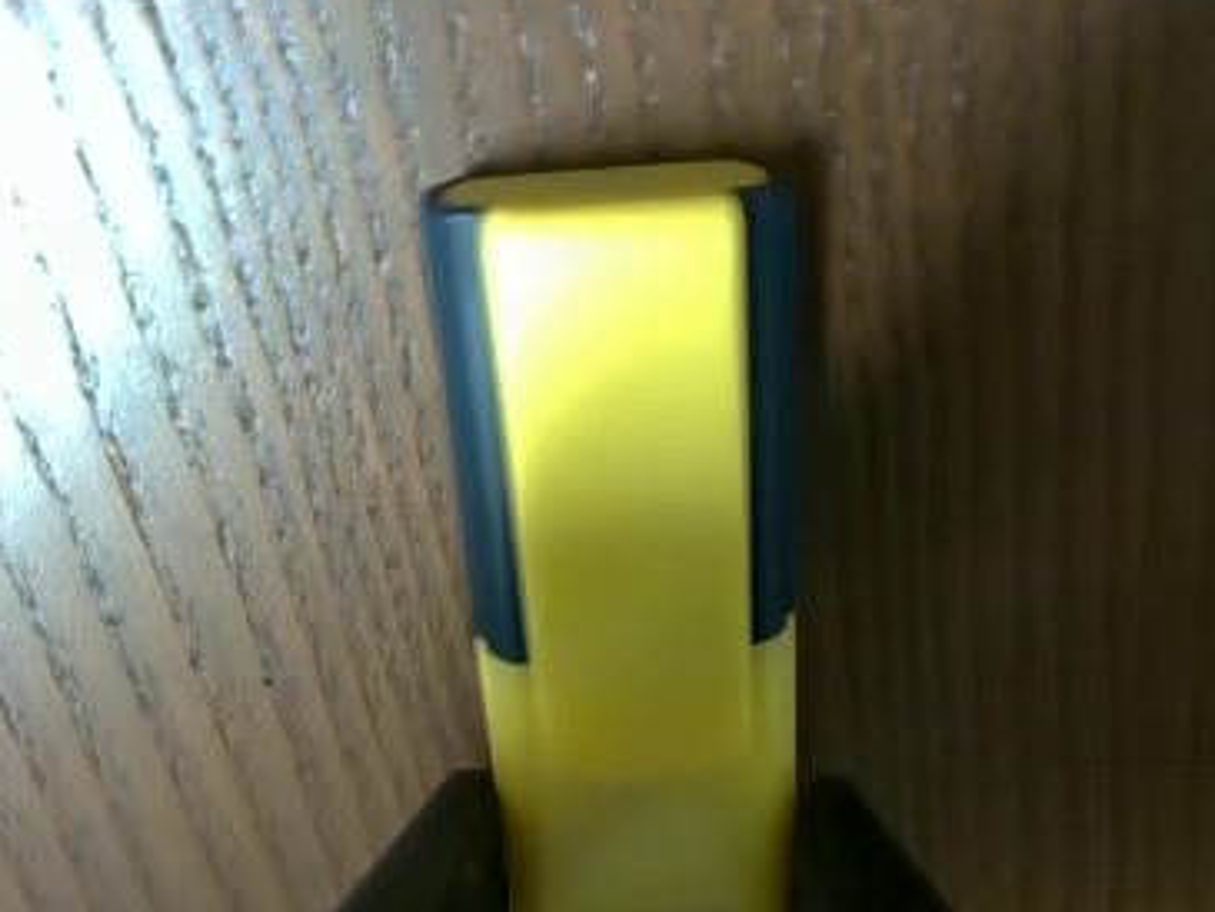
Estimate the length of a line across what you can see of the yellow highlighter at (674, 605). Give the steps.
True size ≈ 2.3 cm
Edges: (474, 605), (793, 605)
Size in the image = 793 - 474 = 319 px
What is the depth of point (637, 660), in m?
0.077
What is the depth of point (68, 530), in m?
0.087
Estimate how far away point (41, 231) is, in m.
0.077
